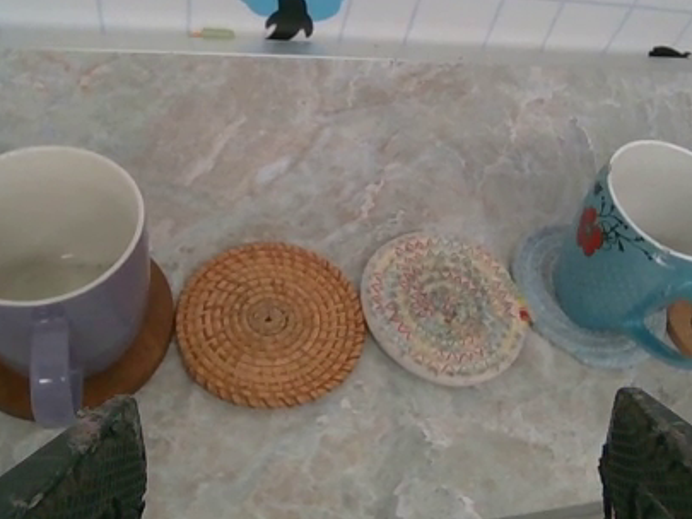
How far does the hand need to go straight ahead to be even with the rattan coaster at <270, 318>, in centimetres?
23.9
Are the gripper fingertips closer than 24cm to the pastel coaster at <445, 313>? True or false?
false
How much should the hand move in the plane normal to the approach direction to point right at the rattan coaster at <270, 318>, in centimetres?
left by 5.6 and down by 16.5
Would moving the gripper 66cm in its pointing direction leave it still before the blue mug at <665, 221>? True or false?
false
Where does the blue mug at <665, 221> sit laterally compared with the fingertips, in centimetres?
right by 17.8
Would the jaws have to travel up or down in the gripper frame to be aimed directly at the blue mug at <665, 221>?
down
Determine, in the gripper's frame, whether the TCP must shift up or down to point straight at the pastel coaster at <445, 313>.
down
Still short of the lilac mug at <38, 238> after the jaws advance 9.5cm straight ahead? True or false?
true
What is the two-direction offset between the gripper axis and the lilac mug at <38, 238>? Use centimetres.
left by 17.2 and down by 10.5
